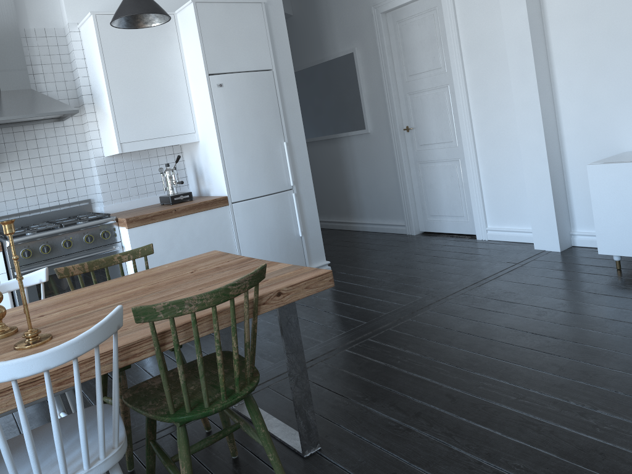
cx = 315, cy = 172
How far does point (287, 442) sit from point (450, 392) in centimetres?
75

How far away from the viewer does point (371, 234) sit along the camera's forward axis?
6.22 m

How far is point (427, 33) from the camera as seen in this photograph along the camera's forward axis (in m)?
5.27

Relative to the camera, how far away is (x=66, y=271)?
2.49 metres

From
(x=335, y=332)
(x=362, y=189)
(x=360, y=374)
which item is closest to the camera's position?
(x=360, y=374)

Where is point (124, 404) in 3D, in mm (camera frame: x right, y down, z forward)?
(-792, 960, 2246)

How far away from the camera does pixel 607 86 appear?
13.0 feet

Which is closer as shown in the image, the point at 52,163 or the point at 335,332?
the point at 335,332

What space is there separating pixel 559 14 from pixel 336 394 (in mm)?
3271

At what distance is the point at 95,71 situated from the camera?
4.12m

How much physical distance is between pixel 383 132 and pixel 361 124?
342 mm

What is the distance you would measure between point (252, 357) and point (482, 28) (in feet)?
12.5

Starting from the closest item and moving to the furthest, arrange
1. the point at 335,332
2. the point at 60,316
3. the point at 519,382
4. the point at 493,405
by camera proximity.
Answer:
the point at 60,316
the point at 493,405
the point at 519,382
the point at 335,332

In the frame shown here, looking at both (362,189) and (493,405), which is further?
(362,189)

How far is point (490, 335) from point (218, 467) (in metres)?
1.58

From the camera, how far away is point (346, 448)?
6.99 ft

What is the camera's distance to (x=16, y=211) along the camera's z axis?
4.07m

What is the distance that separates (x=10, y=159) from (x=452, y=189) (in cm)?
387

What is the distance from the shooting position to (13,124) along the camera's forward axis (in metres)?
4.06

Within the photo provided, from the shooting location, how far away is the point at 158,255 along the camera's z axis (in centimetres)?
383

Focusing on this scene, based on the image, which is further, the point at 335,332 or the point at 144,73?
the point at 144,73

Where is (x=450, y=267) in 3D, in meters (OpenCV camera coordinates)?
(1.08, 0.76, 4.36)

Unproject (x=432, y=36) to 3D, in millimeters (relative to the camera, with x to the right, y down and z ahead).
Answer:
(1120, -1305, 5233)
